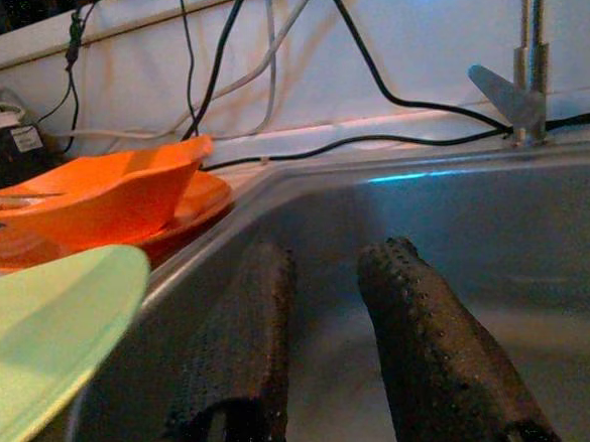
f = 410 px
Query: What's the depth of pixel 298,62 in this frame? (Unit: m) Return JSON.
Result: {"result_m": 0.473}
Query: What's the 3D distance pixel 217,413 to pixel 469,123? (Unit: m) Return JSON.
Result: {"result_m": 0.434}
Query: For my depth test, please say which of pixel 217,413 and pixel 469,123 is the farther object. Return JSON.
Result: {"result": "pixel 469,123"}
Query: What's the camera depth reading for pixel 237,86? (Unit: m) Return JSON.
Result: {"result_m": 0.494}
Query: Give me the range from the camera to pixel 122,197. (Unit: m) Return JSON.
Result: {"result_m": 0.283}
